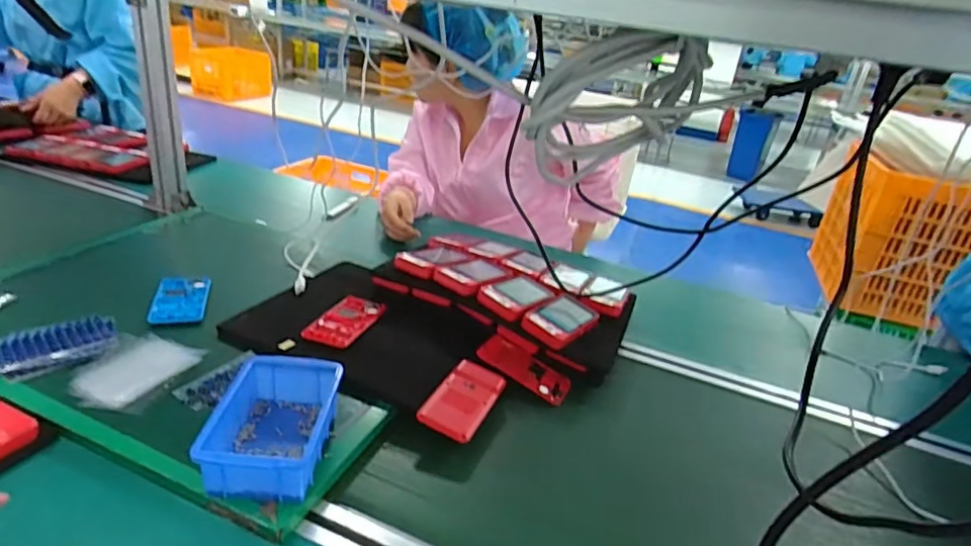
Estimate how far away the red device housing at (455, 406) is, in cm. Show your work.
Opposite edges: (483, 367), (439, 433)
Physical size: about 9.0 cm
Apparent size = sqrt((483 - 439)^2 + (433 - 367)^2) = 79 px
Focal length: about 570 px
Distance = focal length * physical size / apparent size = 570 * 9.0 / 79 = 64.9 cm
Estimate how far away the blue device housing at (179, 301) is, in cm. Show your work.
Opposite edges: (151, 301), (207, 301)
Physical size: about 7.6 cm
Apparent size = 207 - 151 = 56 px
Distance = focal length * physical size / apparent size = 570 * 7.6 / 56 = 77.4 cm
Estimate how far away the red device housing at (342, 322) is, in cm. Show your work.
Opposite edges: (301, 336), (385, 306)
Physical size: about 11.6 cm
Apparent size = sqrt((385 - 301)^2 + (336 - 306)^2) = 89 px
Distance = focal length * physical size / apparent size = 570 * 11.6 / 89 = 74.3 cm
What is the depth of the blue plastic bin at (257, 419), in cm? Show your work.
Opposite edges: (198, 433), (331, 433)
Physical size: about 12.7 cm
Apparent size = 331 - 198 = 133 px
Distance = focal length * physical size / apparent size = 570 * 12.7 / 133 = 54.4 cm
